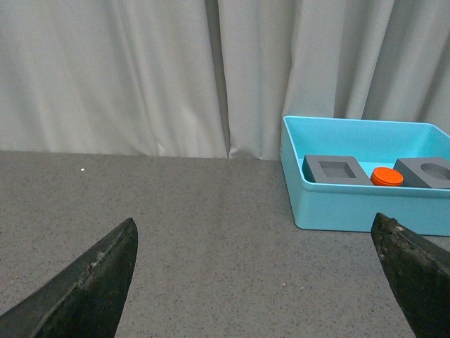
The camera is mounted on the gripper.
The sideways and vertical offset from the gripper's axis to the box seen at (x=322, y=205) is 14.0 cm to the right and 19.1 cm down.
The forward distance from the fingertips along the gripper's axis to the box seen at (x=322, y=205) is 26.8 cm.
